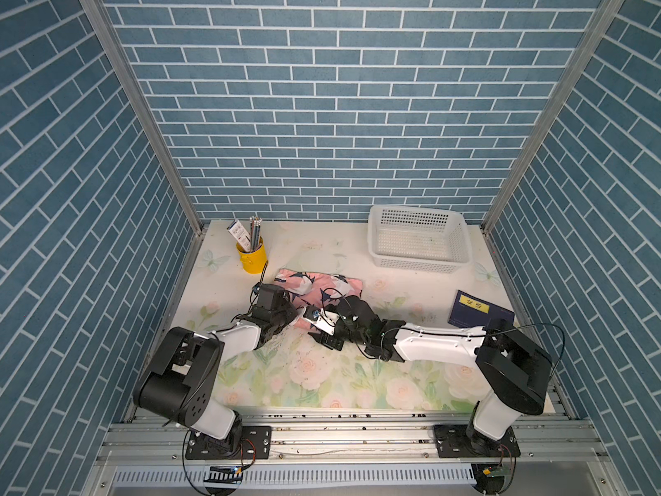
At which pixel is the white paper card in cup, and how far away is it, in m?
(235, 228), 0.984 m
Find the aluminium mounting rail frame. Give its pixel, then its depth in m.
(324, 438), 0.766 m
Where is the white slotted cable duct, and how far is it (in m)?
(322, 475), 0.710 m
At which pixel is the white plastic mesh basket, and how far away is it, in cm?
(412, 239), 119.0 cm
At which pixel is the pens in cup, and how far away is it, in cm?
(255, 223), 99.6 cm
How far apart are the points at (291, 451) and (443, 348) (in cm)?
48.4
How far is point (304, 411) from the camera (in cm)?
81.6
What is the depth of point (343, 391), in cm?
83.2
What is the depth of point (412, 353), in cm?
59.1
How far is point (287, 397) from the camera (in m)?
0.819
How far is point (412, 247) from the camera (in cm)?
116.2
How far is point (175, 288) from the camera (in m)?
1.100
